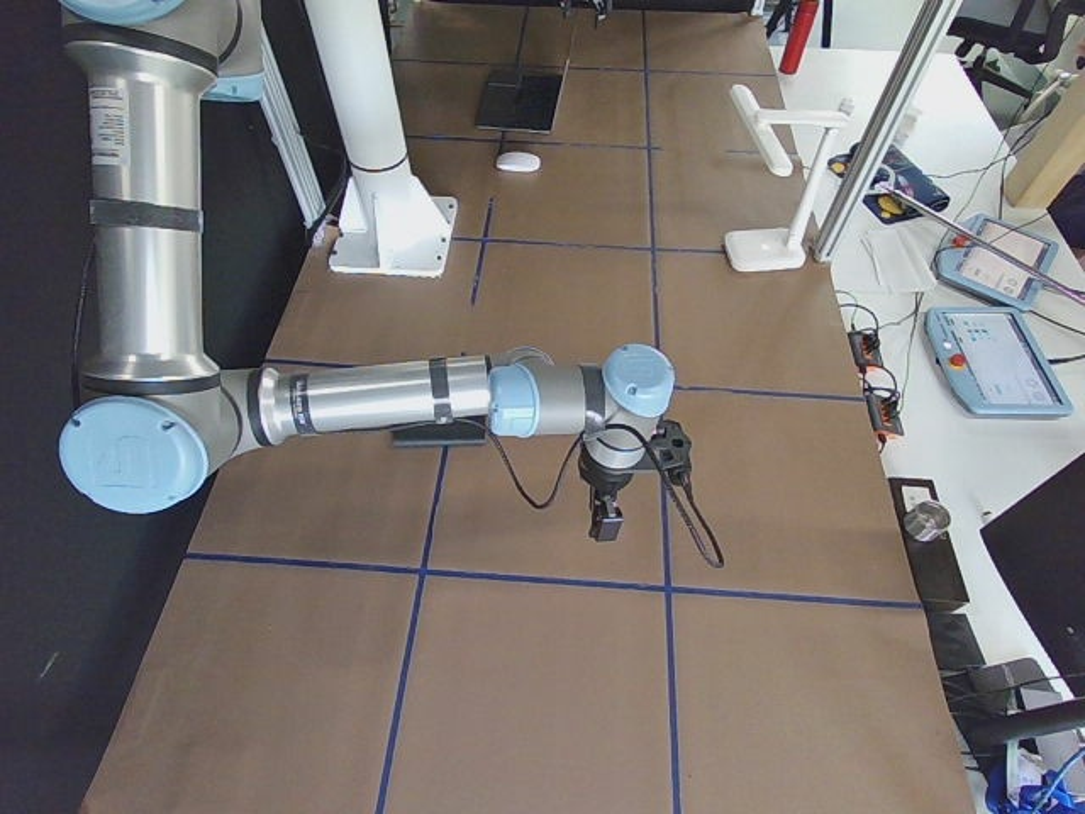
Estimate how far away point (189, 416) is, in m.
0.58
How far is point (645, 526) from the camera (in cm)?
106.9
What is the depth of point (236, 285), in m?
1.33
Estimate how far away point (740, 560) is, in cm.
103.2
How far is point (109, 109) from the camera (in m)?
0.53
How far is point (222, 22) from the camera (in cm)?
59.2
